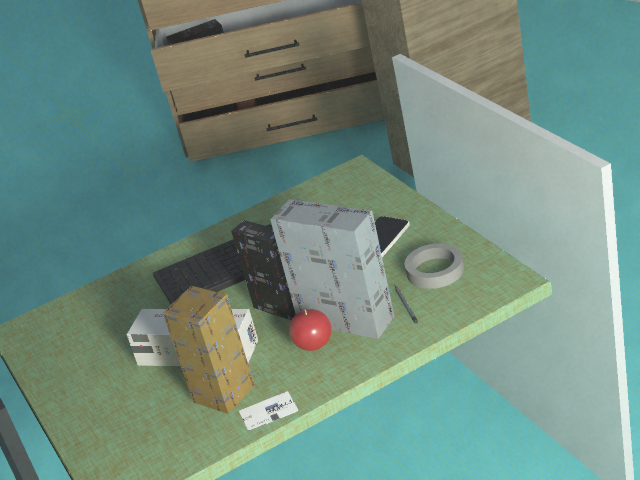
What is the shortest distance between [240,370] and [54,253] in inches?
73.81

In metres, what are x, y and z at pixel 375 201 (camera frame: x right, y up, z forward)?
(0.111, 0.077, 2.346)

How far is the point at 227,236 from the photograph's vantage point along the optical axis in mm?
2349

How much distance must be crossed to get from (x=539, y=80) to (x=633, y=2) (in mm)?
628

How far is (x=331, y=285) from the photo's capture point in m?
1.967

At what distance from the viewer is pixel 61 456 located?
6.241ft

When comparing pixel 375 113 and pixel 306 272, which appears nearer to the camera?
pixel 306 272

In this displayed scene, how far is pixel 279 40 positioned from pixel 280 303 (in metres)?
1.687

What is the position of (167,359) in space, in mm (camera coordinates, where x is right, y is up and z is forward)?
(-263, -206, 2032)

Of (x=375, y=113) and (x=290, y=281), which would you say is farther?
(x=375, y=113)

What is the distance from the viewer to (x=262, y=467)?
2.685 meters

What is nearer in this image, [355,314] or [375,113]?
[355,314]

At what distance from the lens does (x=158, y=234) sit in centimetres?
361.5

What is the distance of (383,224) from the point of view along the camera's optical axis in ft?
7.406

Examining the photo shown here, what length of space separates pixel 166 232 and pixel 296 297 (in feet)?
5.405

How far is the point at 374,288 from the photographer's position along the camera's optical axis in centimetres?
195.0

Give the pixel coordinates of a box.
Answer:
(334, 265)

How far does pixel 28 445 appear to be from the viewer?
2.914 meters
